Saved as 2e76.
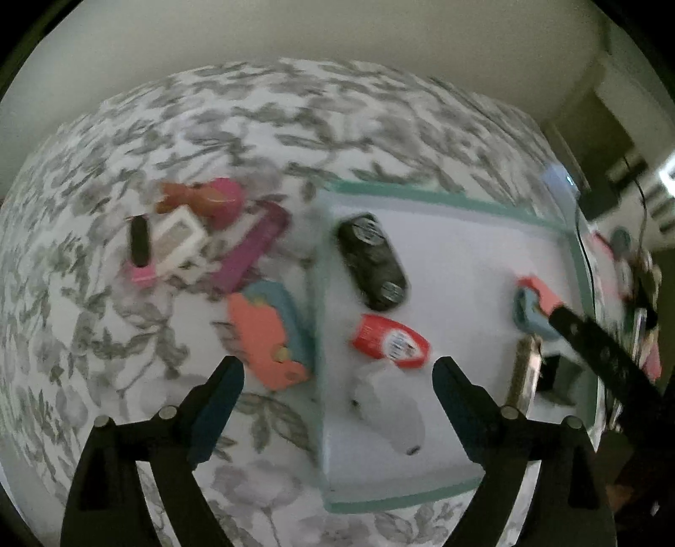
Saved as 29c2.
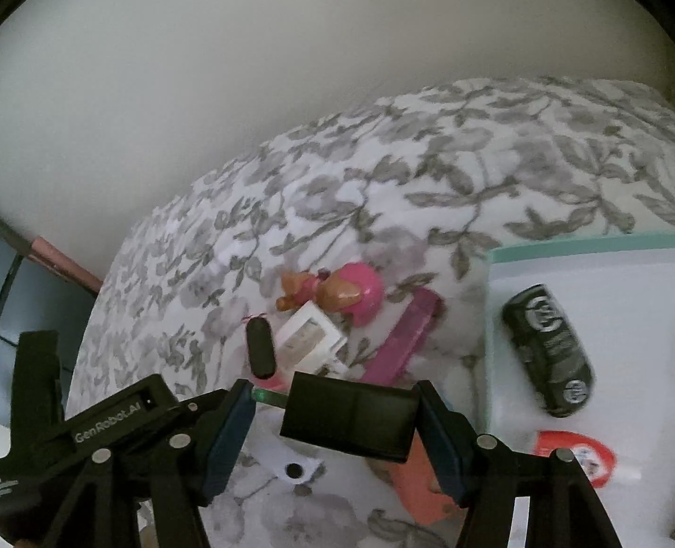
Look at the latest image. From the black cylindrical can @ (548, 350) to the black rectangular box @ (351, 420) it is 97 millimeters.
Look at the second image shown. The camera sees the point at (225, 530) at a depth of 145 millimeters.
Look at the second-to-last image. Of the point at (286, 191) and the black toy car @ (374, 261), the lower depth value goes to the black toy car @ (374, 261).
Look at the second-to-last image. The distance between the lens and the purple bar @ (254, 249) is 181 millimeters.
